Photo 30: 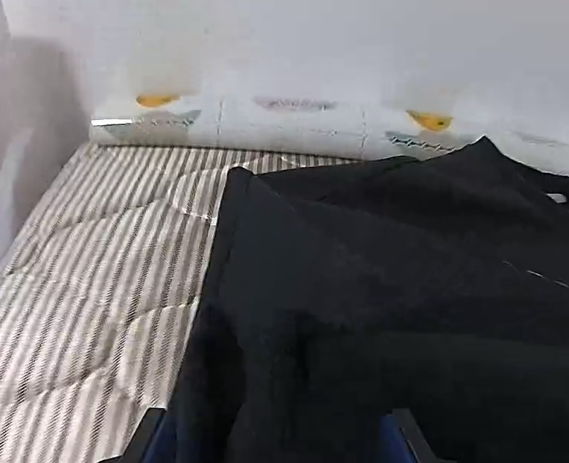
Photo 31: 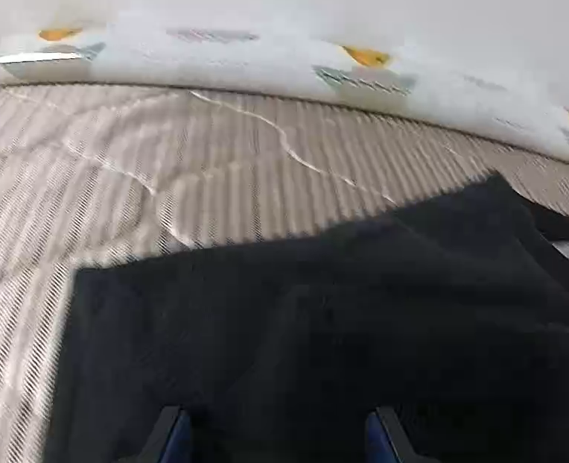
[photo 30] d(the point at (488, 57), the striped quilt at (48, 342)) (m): 0.433
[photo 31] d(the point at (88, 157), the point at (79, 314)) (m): 0.140
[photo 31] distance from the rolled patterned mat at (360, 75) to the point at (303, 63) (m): 0.047
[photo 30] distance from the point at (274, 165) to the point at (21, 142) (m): 0.239
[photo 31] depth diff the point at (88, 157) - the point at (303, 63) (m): -0.082
